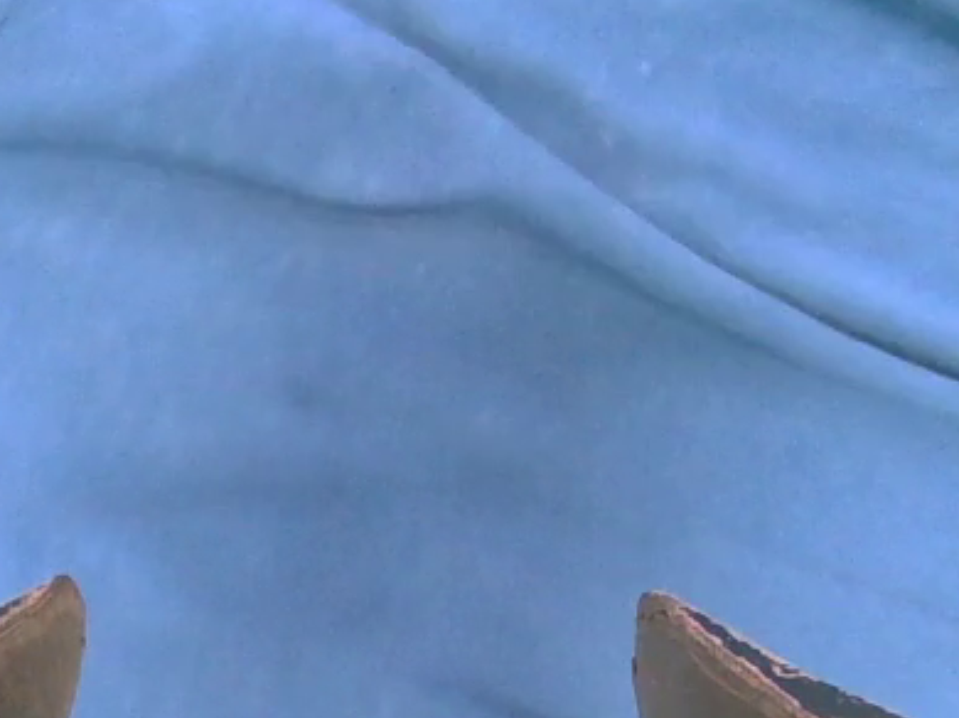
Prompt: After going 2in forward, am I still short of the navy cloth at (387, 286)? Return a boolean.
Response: True

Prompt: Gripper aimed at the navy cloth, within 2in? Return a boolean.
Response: True

